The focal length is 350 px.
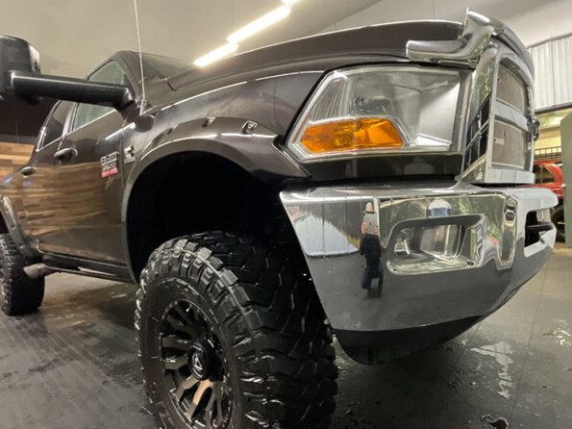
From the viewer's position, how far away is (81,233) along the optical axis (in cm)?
194

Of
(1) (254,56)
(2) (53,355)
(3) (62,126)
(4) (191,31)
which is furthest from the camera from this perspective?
(4) (191,31)

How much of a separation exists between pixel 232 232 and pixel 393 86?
0.66m

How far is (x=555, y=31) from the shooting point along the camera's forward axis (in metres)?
4.47

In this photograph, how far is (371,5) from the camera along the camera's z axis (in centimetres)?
599

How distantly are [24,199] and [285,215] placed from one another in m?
2.37

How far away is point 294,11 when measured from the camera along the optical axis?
5894 millimetres

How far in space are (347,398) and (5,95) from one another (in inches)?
68.8

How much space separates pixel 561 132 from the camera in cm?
515

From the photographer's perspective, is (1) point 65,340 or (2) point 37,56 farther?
(1) point 65,340

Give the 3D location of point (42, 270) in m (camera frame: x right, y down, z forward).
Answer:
(-1.70, 0.39, 2.52)

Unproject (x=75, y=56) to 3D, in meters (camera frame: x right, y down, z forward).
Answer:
(-3.91, -2.96, 6.64)

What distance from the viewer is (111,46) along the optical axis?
6.43 meters

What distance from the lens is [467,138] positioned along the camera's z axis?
2.80 feet

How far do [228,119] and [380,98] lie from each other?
43 cm

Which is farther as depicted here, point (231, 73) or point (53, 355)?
point (53, 355)

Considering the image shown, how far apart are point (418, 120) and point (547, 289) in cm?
301

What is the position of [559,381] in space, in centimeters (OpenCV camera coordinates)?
(122, 74, 150)

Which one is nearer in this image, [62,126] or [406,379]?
[406,379]

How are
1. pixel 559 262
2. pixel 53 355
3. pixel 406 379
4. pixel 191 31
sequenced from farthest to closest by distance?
pixel 191 31 > pixel 559 262 > pixel 53 355 > pixel 406 379

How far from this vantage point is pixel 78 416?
4.89ft

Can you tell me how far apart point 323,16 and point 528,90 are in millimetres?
5845

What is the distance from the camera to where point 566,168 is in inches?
197
